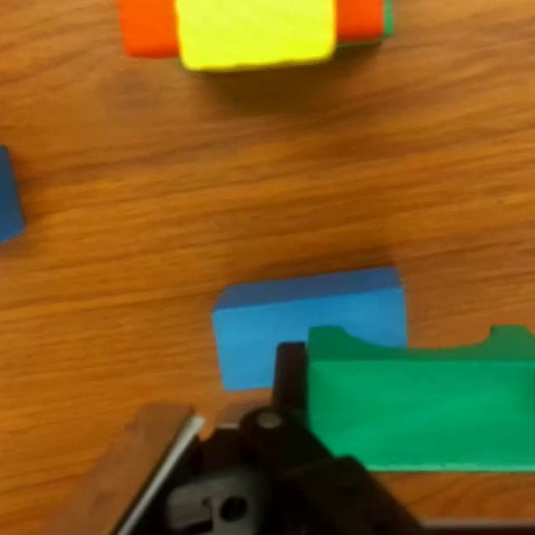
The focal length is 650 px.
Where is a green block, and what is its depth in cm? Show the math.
Pixel: (417, 409)
Edge pixels: (433, 349), (433, 470)
Apparent span = 470 − 349 = 121 px
Actual span ≈ 3.0 cm
Depth = focal length × actual span / apparent span = 650 × 3.0 / 121 = 16.1 cm
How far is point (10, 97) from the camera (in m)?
0.216
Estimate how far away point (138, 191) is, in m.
0.225
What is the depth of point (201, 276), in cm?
23.5
